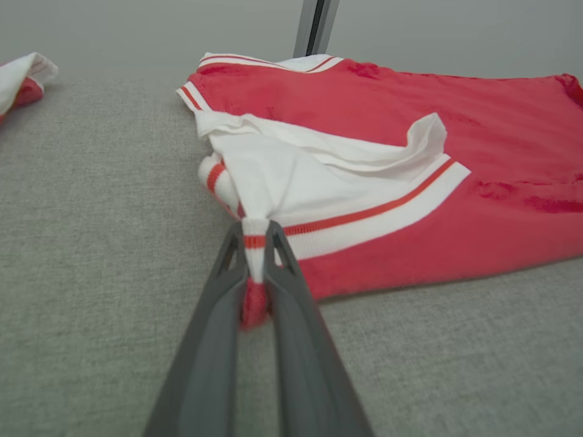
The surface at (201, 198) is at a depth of 15.2 centimetres.
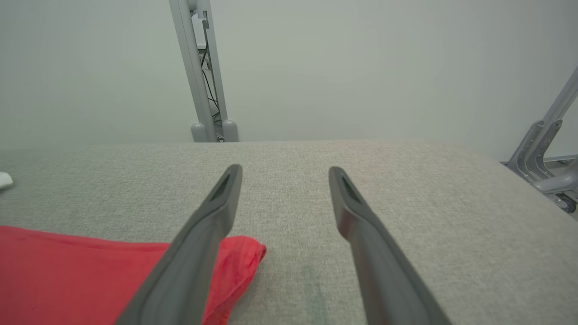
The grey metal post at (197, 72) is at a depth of 54.5 centimetres.
